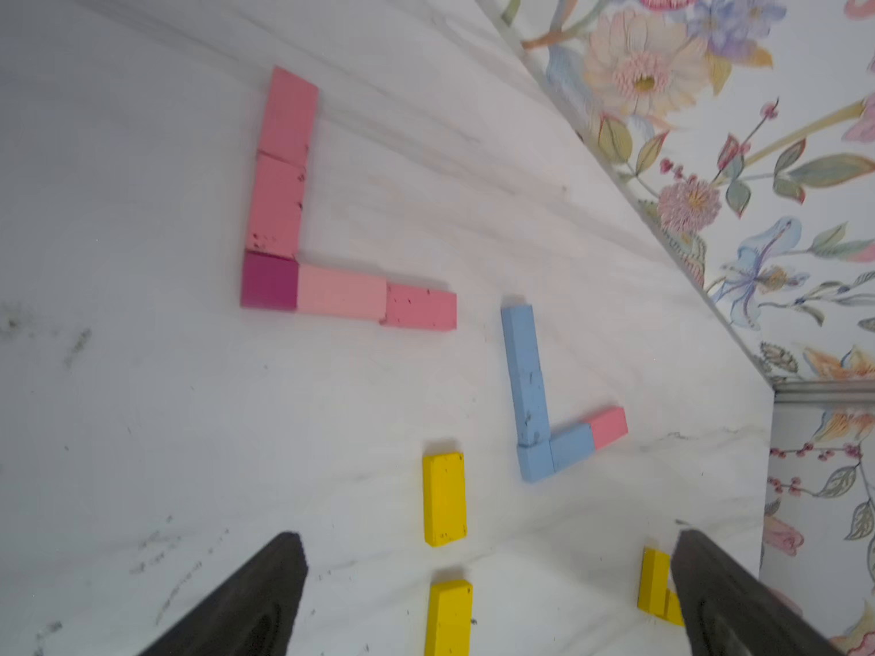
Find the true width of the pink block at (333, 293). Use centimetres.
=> 2.9 centimetres
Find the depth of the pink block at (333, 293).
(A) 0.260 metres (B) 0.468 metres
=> (A)
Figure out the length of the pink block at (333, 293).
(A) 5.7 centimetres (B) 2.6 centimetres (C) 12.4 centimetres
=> (A)
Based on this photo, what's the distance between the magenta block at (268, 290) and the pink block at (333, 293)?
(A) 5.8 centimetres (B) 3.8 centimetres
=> (B)
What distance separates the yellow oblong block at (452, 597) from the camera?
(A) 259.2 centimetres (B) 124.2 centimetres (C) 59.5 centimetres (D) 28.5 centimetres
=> (D)
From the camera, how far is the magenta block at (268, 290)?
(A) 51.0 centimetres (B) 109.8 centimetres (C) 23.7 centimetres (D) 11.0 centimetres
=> (C)
